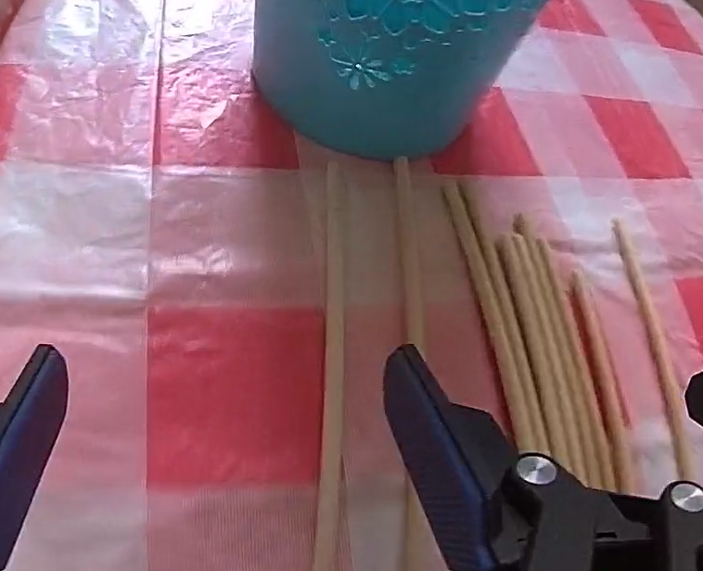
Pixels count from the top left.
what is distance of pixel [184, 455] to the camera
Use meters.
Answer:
Pixel [184, 455] sits about 0.150 m away.
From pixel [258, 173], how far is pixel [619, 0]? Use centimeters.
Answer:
roughly 32.7 cm
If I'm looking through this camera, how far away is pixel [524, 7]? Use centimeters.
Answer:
That's 16.3 cm.
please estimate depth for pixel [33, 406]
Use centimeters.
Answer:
9.5 cm from the camera.
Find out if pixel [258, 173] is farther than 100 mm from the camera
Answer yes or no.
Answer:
Yes
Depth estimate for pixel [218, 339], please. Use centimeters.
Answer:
17.0 cm from the camera.
